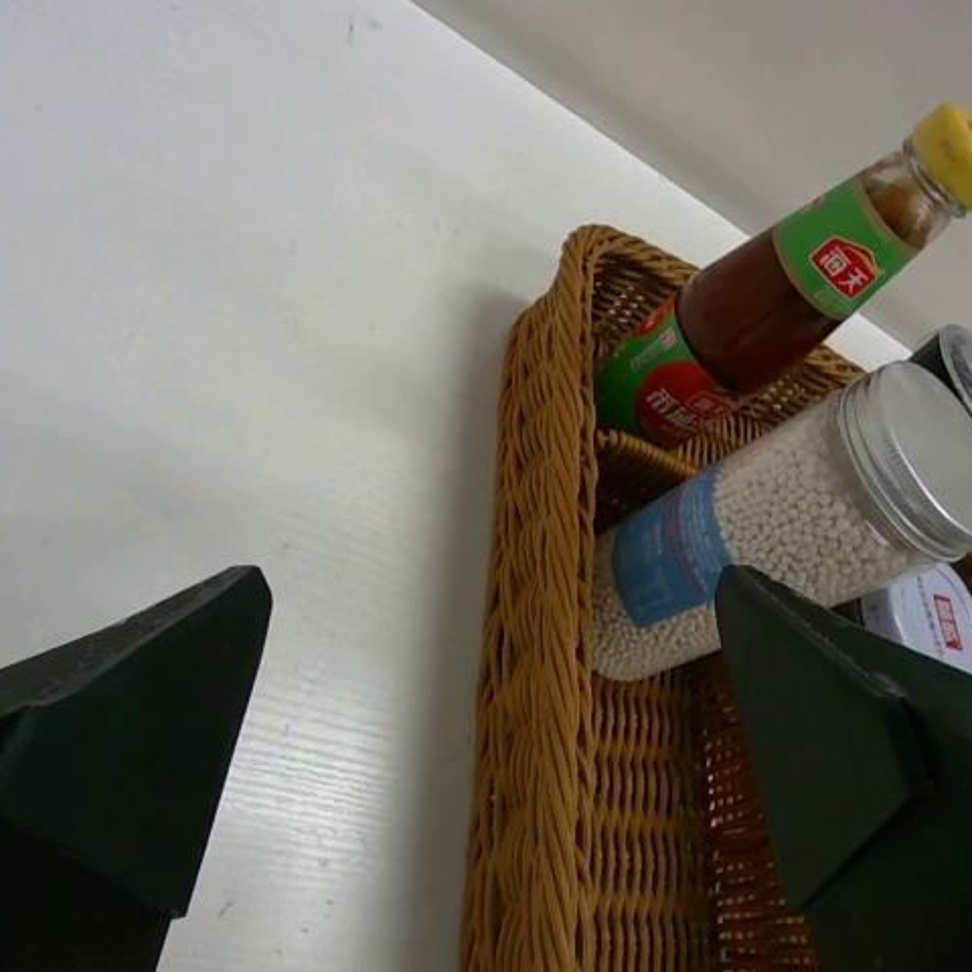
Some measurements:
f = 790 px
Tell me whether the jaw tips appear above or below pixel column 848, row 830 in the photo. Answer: above
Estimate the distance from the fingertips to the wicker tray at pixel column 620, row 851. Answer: 0.177 meters
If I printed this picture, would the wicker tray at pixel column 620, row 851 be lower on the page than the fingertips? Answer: yes
